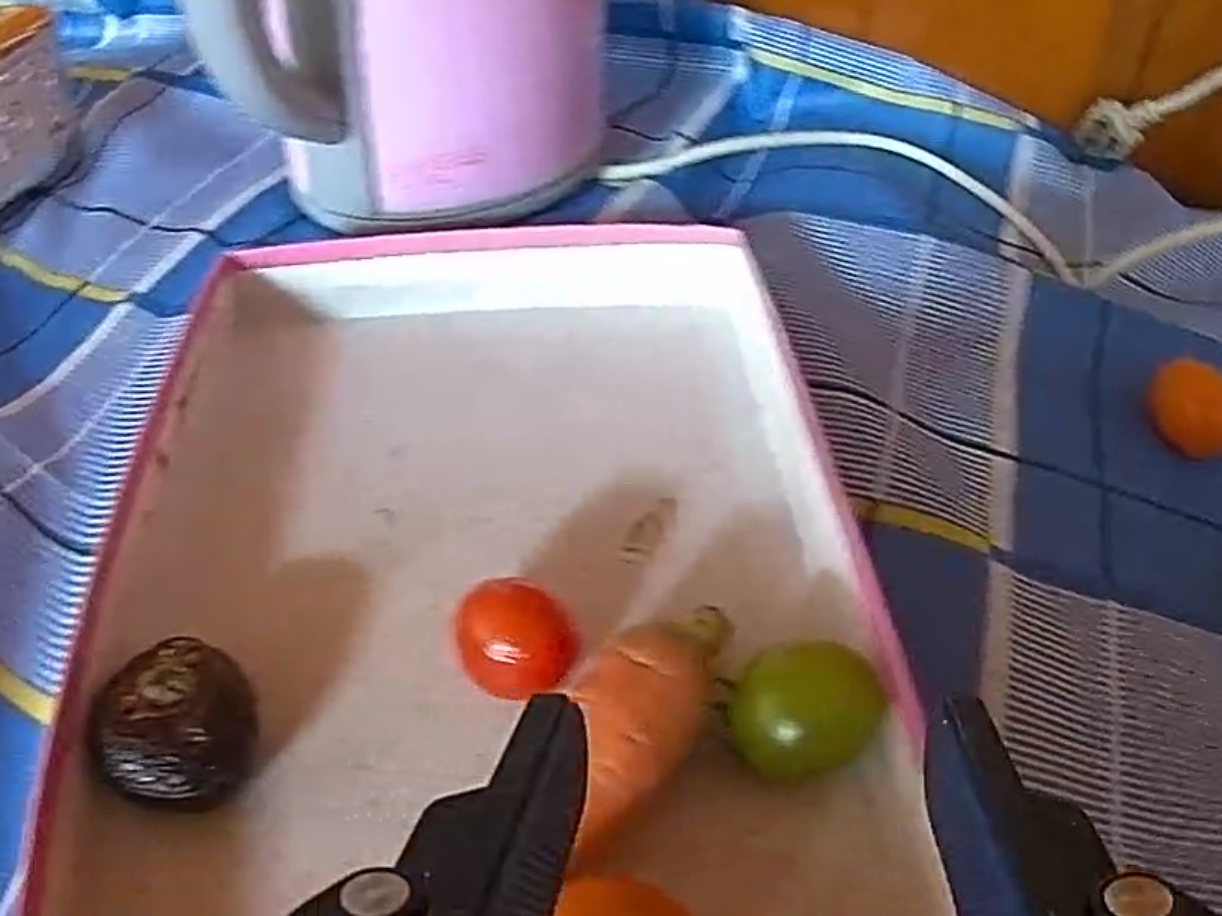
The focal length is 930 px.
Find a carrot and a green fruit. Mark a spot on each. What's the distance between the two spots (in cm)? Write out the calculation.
Carrot: pixel (638, 692), depth ≈ 18.6 cm
Green fruit: pixel (805, 713), depth ≈ 19.0 cm
Offset across the image ≈ 3.5 cm
Depth offset = 19.0 − 18.6 = 0.4 cm
Total distance = √(offset across the image² + depth offset²) = √(3.5² + 0.4²) = 3.5 cm
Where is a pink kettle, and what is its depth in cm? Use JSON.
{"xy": [403, 12], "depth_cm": 27.7}
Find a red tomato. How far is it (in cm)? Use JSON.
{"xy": [513, 632], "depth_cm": 20.0}
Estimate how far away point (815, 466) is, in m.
0.244
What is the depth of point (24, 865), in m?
0.130
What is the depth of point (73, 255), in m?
0.329
